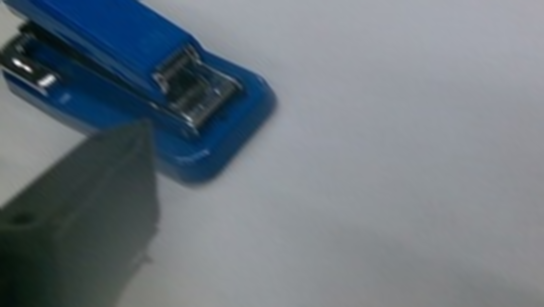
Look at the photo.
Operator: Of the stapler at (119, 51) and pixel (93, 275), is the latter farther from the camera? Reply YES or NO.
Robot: NO
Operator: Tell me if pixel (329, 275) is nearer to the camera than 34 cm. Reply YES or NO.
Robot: YES
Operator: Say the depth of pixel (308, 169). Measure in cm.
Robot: 16.4 cm or so.
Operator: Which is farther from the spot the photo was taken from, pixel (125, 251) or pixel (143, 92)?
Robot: The farther one is pixel (143, 92).
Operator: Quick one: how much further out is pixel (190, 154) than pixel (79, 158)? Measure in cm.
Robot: 8.6 cm farther.
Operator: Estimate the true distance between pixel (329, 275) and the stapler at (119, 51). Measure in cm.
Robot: Looks like 10.0 cm.
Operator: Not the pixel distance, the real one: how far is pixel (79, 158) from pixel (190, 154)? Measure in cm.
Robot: They're about 8.6 cm apart.
